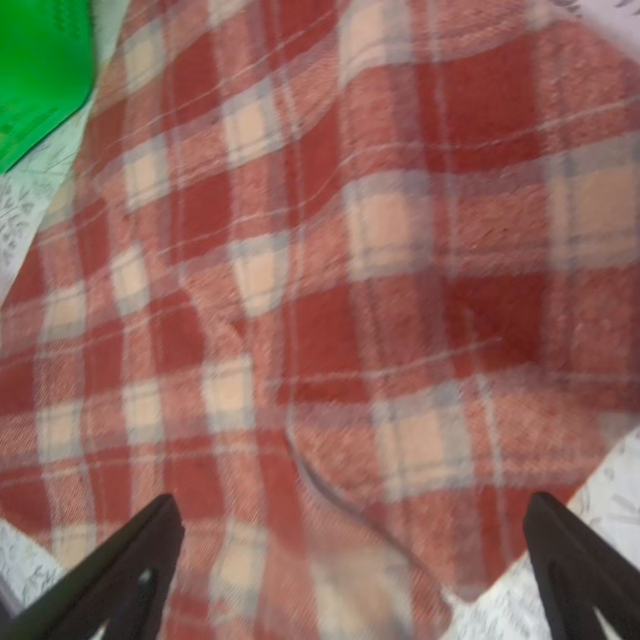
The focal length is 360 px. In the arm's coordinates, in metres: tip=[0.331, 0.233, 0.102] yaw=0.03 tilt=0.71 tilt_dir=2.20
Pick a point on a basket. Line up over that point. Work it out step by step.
Basket: at (2, 78)
Spot straight below the gripper: (421, 449)
Error right in the image ≈ -0.288 m
Error up in the image ≈ 0.226 m
Image right, in the arm's axes = (cos(yaw), sin(yaw)) = (cos(0.03), sin(0.03)) = (1.000, 0.030)
Image up, in the arm's axes = (-sin(yaw), cos(yaw)) = (-0.030, 1.000)
Move = error right * image right + error up * image up = -0.288 * (1.000, 0.030) + 0.226 * (-0.030, 1.000) = (-0.295, 0.217) m
New position = tip + move = (0.331, 0.233) + (-0.295, 0.217) = (0.036, 0.450) m
Length of the move = sqrt((-0.295)^2 + 0.217^2) = 0.366 m
Already lined up (within 0.02 m)? 0.366 >= 0.02, so no
